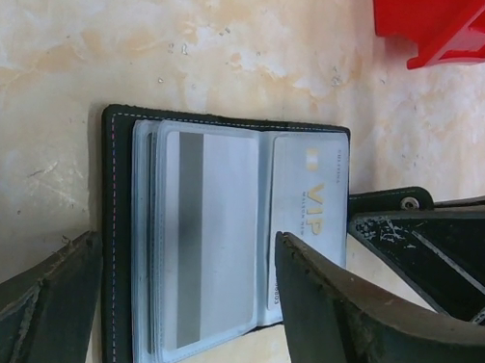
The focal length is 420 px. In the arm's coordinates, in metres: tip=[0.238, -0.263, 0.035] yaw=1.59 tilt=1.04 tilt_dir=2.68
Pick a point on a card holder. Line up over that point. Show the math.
Card holder: at (192, 167)
Spot straight below the gripper: (164, 239)
Offset right in the picture ≈ 0.012 m
Offset up in the picture ≈ 0.028 m
Picture right, in the arm's axes = (cos(yaw), sin(yaw)) = (cos(1.59), sin(1.59)) = (-0.019, 1.000)
Picture up, in the arm's axes = (-sin(yaw), cos(yaw)) = (-1.000, -0.019)
Move = offset right × picture right + offset up × picture up = 0.012 × (-0.019, 1.000) + 0.028 × (-1.000, -0.019) = (-0.028, 0.011) m
New position = tip + move = (0.238, -0.263) + (-0.028, 0.011) = (0.210, -0.252) m
Length of the move = √((-0.028)² + 0.011²) = 0.030 m
Lined up before the move (within 0.02 m)? 0.030 ≥ 0.02, so no
